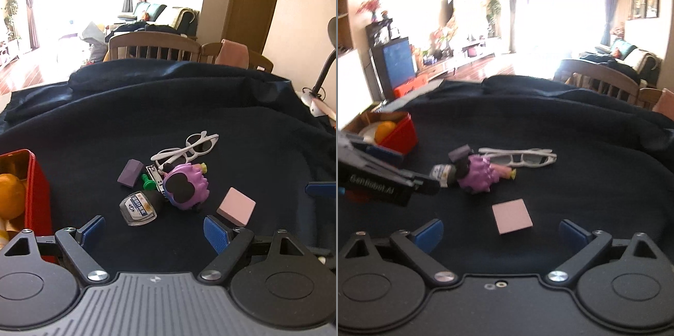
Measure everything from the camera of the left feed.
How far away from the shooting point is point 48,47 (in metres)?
2.887

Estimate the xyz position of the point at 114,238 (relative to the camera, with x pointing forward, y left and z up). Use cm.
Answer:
(19.9, 5.9, -7.7)

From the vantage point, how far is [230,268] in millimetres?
62

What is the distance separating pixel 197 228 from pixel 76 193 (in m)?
0.156

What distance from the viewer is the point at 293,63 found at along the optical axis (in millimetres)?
770

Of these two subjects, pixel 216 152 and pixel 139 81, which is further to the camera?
pixel 139 81

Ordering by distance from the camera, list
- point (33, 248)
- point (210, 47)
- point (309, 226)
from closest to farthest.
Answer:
point (33, 248)
point (309, 226)
point (210, 47)

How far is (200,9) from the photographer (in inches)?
56.93

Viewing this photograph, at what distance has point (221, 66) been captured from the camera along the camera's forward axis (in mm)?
402

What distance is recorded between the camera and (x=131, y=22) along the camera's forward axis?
1.802 meters

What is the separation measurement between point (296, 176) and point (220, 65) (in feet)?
0.973

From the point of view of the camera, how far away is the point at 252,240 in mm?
89

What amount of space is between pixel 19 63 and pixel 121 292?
4176 millimetres

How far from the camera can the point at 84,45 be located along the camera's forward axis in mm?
2276

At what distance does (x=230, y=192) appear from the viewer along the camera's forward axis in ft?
0.812

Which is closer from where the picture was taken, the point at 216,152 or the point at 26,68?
the point at 216,152

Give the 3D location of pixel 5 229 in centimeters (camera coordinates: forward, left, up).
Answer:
(14.9, 17.7, -6.7)

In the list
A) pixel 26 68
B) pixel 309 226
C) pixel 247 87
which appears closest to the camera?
pixel 309 226

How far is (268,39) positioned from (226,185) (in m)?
1.154

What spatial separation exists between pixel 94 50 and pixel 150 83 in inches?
87.10

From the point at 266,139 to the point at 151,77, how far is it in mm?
263

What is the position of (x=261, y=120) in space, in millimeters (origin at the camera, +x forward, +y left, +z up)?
(378, -205, 105)
